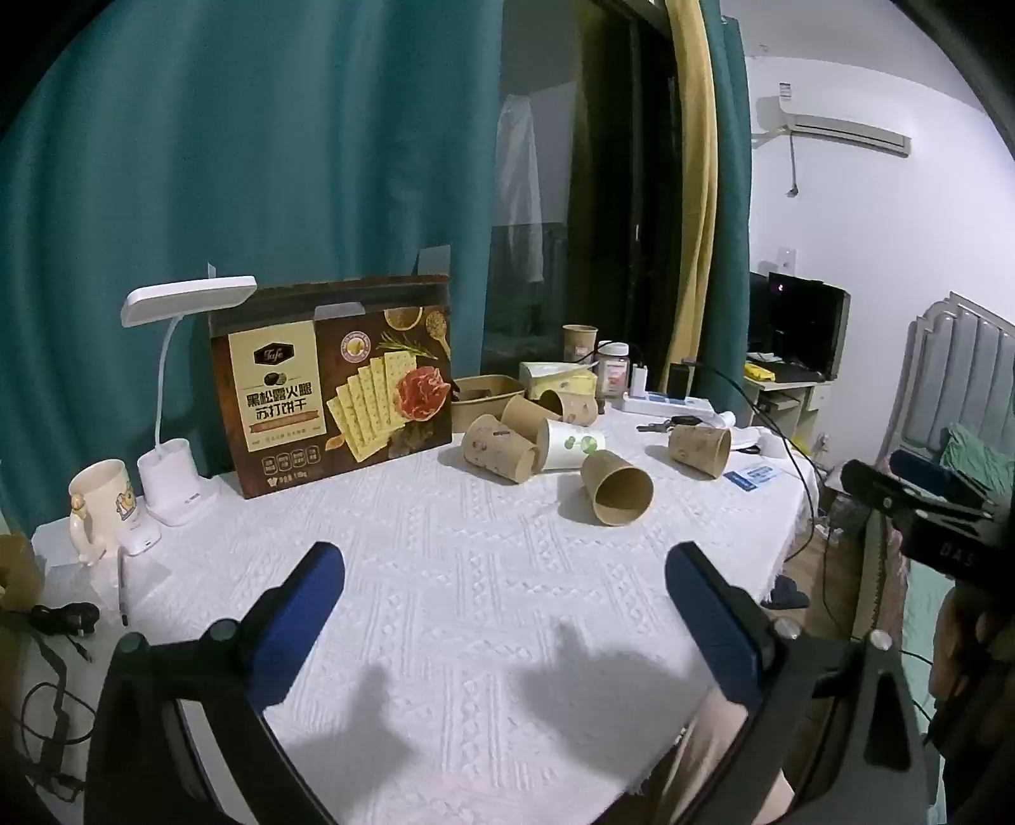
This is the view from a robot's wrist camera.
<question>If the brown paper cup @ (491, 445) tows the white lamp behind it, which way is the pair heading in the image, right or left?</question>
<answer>Right.</answer>
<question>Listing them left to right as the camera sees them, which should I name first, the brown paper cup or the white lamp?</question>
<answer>The white lamp.</answer>
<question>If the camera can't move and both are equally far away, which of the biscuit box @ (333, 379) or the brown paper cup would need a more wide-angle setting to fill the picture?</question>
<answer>The biscuit box.</answer>
